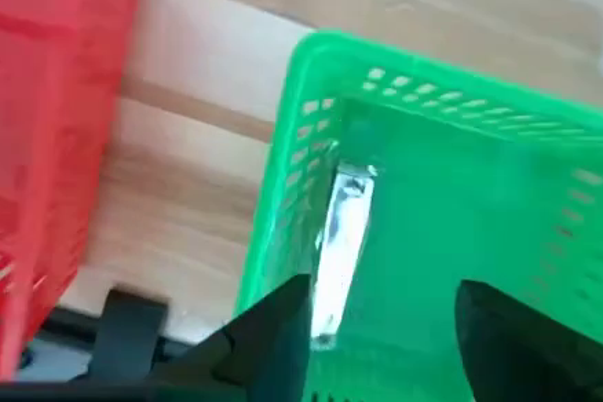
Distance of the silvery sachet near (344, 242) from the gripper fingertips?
63 millimetres
